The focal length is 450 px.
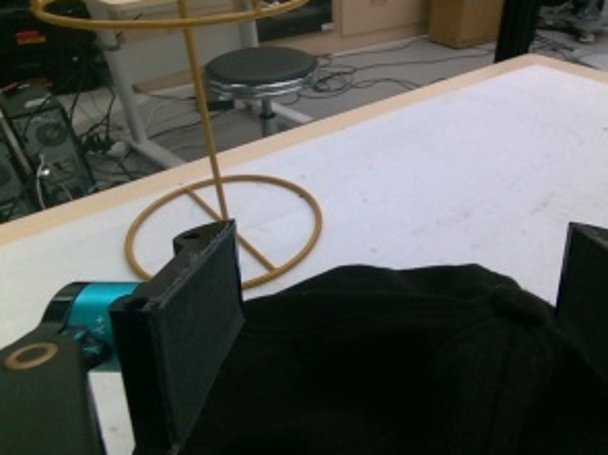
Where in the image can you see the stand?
(200, 103)

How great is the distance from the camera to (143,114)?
2182mm

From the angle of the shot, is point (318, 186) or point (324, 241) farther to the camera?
point (318, 186)

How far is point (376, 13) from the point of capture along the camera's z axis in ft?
9.98

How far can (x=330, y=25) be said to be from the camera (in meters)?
2.95

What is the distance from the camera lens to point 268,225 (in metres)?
0.38

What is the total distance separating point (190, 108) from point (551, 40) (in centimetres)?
267.2

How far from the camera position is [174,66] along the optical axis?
1.86 m

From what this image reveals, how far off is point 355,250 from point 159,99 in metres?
2.24

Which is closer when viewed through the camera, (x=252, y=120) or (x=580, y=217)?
(x=580, y=217)

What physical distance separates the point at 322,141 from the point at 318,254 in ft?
0.65

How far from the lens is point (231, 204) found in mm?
406

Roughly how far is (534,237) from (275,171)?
0.813 ft

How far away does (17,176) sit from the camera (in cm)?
131.0

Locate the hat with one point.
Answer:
(415, 371)

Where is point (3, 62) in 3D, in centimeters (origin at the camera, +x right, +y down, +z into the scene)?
(-152.1, -84.2, 244.4)

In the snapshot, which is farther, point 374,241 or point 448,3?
point 448,3

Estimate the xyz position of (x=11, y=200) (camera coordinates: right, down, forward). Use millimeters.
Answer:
(-806, -75, 1332)

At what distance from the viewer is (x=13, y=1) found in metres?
2.48
